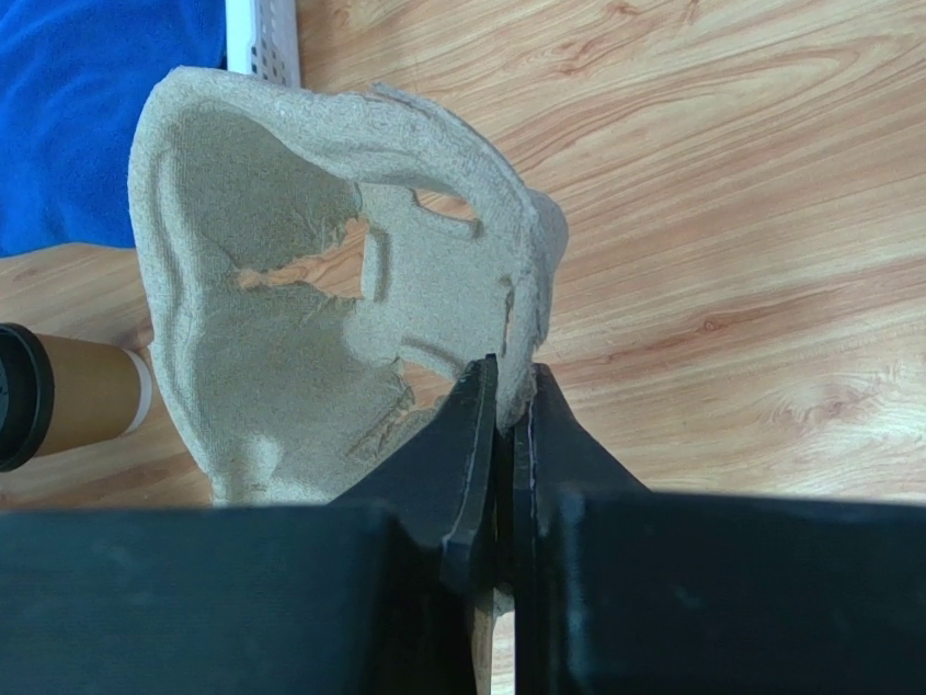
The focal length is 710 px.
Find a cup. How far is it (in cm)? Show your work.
Position in the image: (33, 395)
Endpoints: (12, 323), (52, 452)
Apparent span = √((52 − 12)² + (452 − 323)²) = 135 px
Actual span ≈ 8.0 cm
Depth = focal length × actual span ÷ apparent span = 710 × 8.0 ÷ 135 = 42.1 cm
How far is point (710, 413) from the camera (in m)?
0.361
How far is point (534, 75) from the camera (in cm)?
41.2
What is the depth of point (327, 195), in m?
0.161
